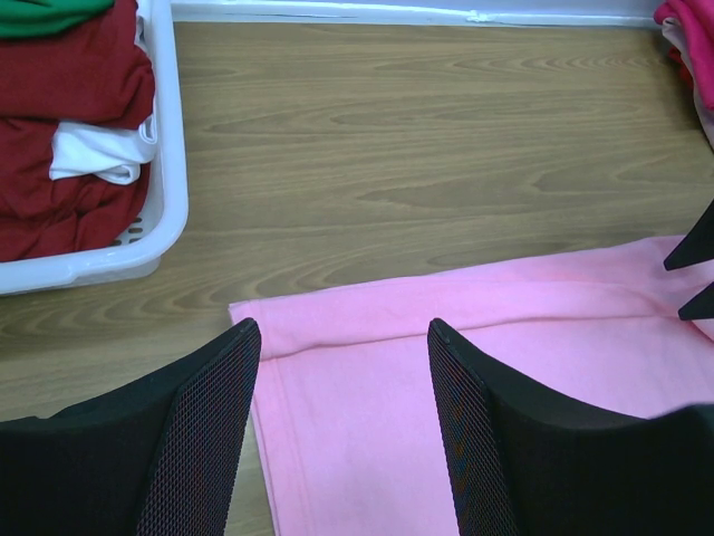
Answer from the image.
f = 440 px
If you stood in front of the camera looking at it, would the basket at (132, 257) be on your left?
No
Which side border of the image, right or left, has less space between it and the pink cloth at (586, 321)?
Right
